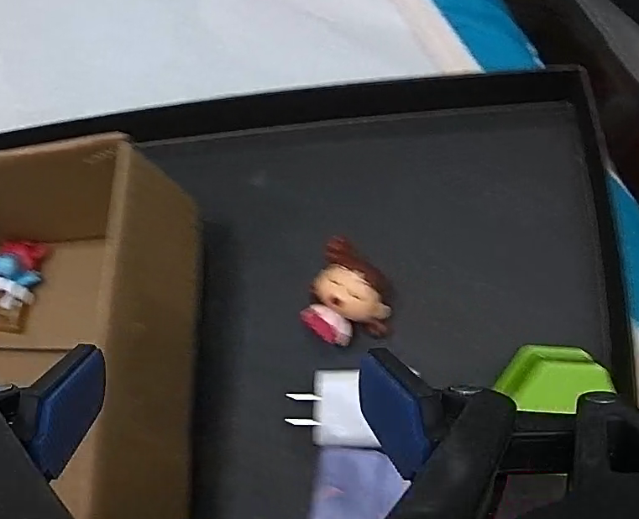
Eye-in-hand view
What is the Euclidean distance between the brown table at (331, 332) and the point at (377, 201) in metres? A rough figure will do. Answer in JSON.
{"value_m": null}
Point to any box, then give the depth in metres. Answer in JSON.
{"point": [146, 259], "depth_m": 0.27}
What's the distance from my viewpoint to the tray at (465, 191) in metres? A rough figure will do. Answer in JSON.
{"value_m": 0.33}
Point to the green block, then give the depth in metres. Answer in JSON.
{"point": [553, 376], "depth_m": 0.24}
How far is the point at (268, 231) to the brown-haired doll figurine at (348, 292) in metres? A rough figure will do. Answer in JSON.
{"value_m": 0.07}
